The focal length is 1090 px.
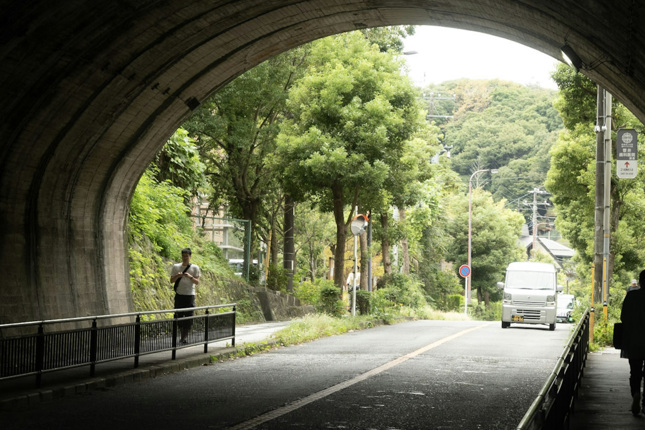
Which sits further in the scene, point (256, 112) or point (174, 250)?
point (256, 112)

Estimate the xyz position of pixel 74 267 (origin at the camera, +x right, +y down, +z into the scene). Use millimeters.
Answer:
(-4429, 936, 19520)

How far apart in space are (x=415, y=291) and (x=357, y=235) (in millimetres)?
11185

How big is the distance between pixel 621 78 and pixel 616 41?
2860mm

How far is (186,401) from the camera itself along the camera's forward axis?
1344cm

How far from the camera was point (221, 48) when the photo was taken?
63.2ft

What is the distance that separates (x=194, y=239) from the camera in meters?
30.8

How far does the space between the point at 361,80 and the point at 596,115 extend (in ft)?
36.1

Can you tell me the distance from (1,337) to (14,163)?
4544 millimetres

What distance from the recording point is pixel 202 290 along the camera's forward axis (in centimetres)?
2883

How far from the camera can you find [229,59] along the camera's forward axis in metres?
20.1

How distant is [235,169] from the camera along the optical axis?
133 feet

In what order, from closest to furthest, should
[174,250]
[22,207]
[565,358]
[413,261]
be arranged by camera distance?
[565,358], [22,207], [174,250], [413,261]

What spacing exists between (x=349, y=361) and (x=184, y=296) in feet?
11.5

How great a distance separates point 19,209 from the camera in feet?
58.5

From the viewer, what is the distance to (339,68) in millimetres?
36819

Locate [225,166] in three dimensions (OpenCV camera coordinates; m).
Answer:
(-3.79, -1.91, 42.88)

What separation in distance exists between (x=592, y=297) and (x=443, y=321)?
647 inches

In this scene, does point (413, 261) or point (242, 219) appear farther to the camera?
point (413, 261)

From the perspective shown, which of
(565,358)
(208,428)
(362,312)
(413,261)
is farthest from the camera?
(413,261)

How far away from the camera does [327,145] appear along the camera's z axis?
36.2 meters

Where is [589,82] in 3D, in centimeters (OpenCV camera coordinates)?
(882, -437, 3593)

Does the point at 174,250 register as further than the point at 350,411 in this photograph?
Yes
